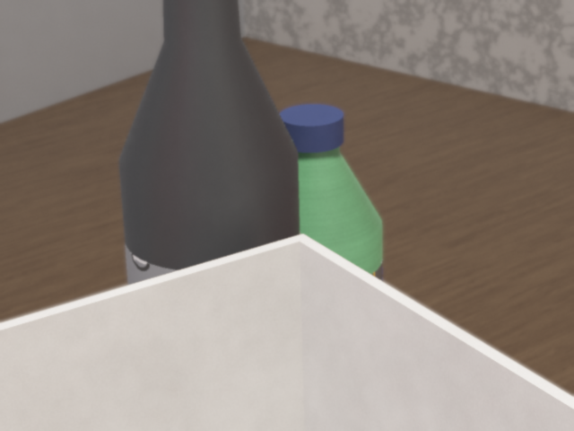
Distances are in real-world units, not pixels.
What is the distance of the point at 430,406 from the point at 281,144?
0.447 feet

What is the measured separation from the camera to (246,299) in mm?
575

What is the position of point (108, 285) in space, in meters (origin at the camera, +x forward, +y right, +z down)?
(2.910, -0.352, 0.137)

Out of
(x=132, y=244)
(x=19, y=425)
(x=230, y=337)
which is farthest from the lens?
(x=132, y=244)

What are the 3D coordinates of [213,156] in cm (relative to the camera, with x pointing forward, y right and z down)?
(58.9, -3.0, -2.3)

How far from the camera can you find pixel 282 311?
0.588 metres

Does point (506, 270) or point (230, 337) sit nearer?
point (230, 337)

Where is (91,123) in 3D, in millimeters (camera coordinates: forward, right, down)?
(3772, -502, -236)

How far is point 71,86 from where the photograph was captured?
3.950m

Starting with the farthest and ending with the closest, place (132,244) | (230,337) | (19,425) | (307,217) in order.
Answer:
(307,217), (132,244), (230,337), (19,425)

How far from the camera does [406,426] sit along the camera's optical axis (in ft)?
1.793

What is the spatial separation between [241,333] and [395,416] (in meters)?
0.071

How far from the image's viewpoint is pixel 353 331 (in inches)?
22.13

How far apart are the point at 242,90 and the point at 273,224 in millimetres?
57

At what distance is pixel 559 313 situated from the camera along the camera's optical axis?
2748 mm

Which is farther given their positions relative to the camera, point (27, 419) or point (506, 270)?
point (506, 270)

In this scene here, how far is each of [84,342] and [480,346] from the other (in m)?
0.146

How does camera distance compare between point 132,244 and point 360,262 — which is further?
point 360,262

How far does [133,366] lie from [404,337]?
4.10 inches

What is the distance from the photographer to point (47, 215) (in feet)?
10.624

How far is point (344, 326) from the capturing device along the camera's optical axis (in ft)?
1.860

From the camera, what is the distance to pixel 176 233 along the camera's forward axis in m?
0.598

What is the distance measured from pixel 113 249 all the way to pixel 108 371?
253.2 centimetres
